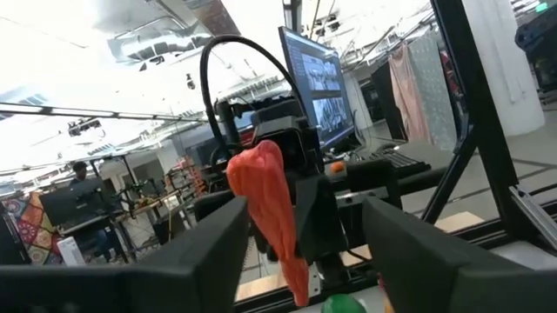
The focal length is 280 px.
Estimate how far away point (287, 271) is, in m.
0.181
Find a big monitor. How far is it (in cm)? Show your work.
Position in the image: (312, 59)
Opposite edges: (306, 39), (336, 143)
Apparent size = √((336 − 306)² + (143 − 39)²) = 108 px
Actual size ≈ 39.0 cm
Depth = focal length × actual size ÷ apparent size = 280 × 39.0 ÷ 108 = 101.1 cm
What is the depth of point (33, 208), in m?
3.858
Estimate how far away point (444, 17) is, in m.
0.484
